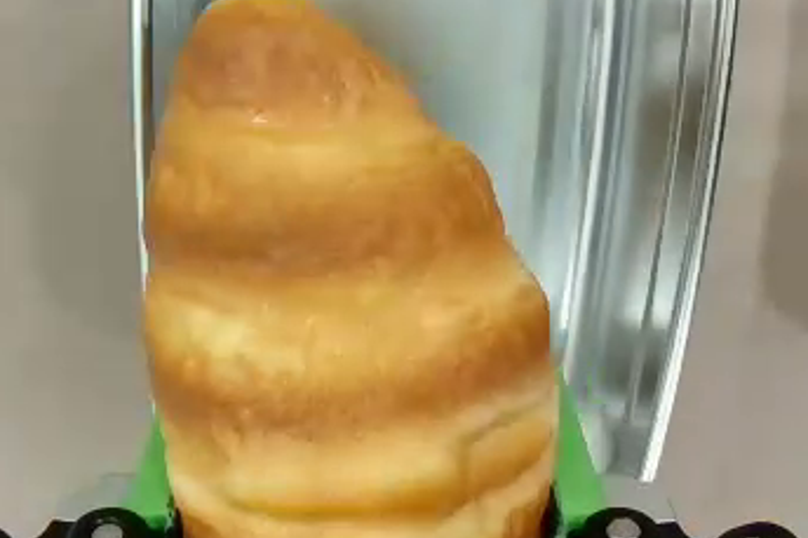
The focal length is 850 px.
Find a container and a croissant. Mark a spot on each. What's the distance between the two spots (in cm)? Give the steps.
Container: pixel (644, 137), depth ≈ 20.8 cm
Croissant: pixel (344, 348), depth ≈ 9.2 cm
Difference across the image ≈ 7.9 cm
Depth difference = 20.8 - 9.2 = 11.6 cm
Total distance = √(difference across the image² + depth difference²) = √(7.9² + 11.6²) = 14.0 cm
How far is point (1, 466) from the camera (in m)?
0.263
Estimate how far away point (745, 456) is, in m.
0.274
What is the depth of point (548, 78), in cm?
22.8
